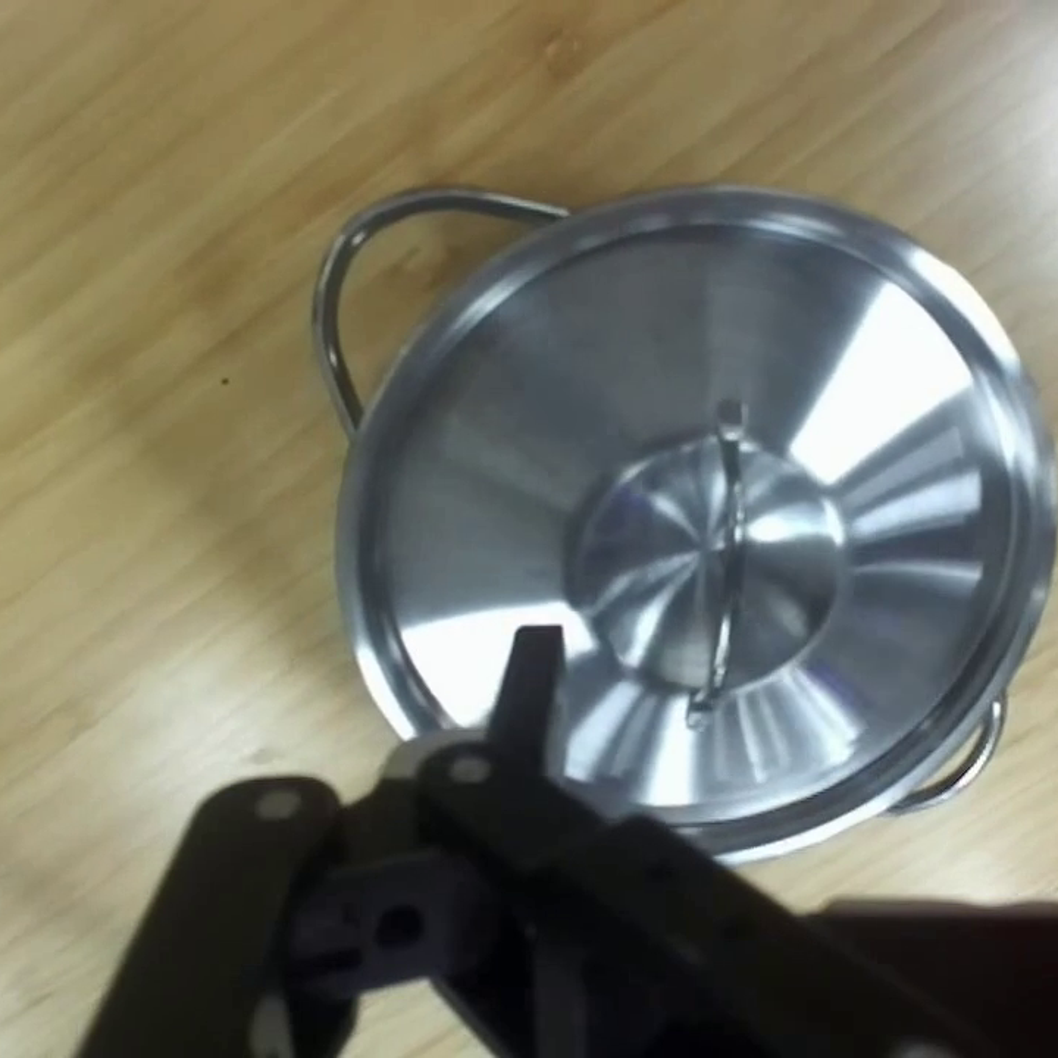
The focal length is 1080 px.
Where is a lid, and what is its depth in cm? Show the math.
Position in the image: (701, 457)
Edges: (387, 381), (1032, 627)
Size in pixels = √((1032 − 387)² + (627 − 381)²) = 690 px
Physical size ≈ 11.6 cm
Distance = focal length × physical size ÷ size in pixels = 1080 × 11.6 ÷ 690 = 18.2 cm
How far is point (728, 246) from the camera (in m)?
0.166
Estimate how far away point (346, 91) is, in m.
0.200
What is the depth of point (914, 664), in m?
0.189
